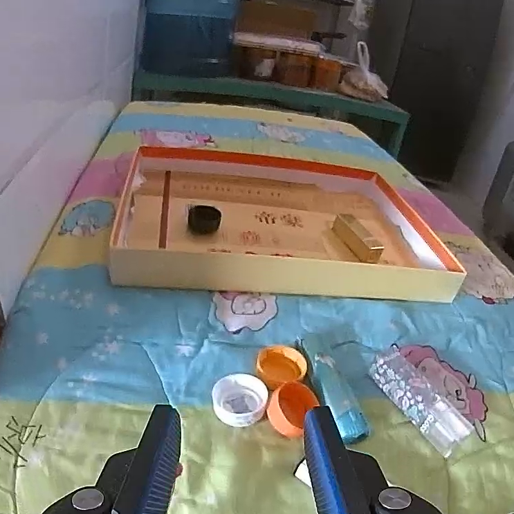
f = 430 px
Judging by the image, how wide do you think the white cap at (238, 399) is? 3.1 centimetres
Tell me: the white cap at (238, 399) or the gold box at (358, 238), which is nearer the camera? the white cap
dist the gold box at (358, 238) to the black cap at (204, 219)? 14.5 centimetres
Measure the straight-line distance from the cream tray at (281, 283) to the white cap at (238, 399). 11.7 centimetres
